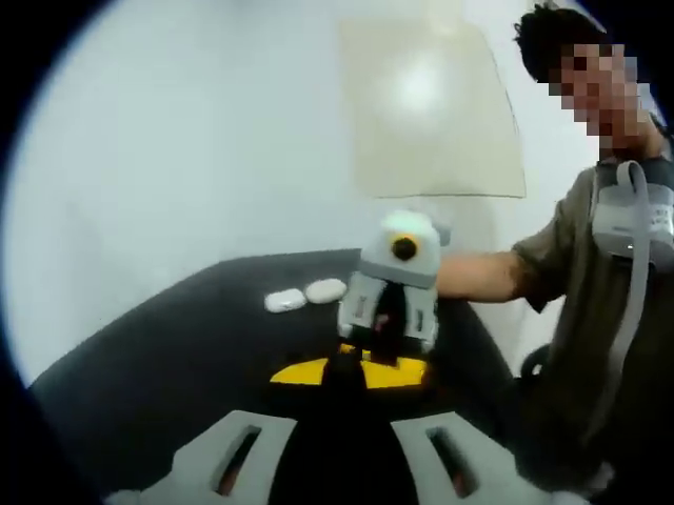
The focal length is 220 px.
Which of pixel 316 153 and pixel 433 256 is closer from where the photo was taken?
pixel 433 256

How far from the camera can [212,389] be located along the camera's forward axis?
16.1cm

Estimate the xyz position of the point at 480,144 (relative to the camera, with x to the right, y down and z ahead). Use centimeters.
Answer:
(44.3, -37.6, 56.1)

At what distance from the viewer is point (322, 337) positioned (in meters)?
0.25

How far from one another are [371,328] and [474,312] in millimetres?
163

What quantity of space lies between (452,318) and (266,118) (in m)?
0.75

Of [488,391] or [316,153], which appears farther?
[316,153]

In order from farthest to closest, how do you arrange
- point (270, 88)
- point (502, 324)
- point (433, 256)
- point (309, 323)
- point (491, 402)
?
1. point (502, 324)
2. point (270, 88)
3. point (309, 323)
4. point (433, 256)
5. point (491, 402)

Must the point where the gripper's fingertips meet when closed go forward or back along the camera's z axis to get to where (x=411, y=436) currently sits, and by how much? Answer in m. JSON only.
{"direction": "back", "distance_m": 0.083}

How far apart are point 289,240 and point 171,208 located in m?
0.40

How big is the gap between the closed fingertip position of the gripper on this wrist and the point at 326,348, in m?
0.11

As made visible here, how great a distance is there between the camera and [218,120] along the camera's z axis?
0.60 meters

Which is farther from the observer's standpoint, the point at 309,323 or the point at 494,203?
the point at 494,203

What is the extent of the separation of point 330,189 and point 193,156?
48.6 cm

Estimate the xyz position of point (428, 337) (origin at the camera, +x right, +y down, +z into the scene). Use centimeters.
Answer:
(7.5, 7.0, 18.3)

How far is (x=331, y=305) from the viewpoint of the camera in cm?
32.8

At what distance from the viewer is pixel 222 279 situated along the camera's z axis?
0.51 m

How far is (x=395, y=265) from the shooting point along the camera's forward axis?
210 millimetres

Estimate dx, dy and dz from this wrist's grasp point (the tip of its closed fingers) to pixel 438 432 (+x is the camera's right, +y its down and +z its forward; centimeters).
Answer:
(2.7, -0.4, -8.2)

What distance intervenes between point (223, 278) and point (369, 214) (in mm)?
455

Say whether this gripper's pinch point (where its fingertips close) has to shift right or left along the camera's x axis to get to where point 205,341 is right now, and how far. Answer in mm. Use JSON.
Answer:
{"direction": "left", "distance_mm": 185}

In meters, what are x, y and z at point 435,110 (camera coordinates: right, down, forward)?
(0.283, -0.466, 0.545)

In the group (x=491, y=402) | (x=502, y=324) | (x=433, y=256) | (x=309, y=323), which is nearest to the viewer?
(x=491, y=402)

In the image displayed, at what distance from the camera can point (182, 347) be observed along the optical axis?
0.736 feet

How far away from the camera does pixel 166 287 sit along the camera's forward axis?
482 millimetres

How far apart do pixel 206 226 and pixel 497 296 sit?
0.82 metres

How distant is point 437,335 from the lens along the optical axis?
0.23 metres
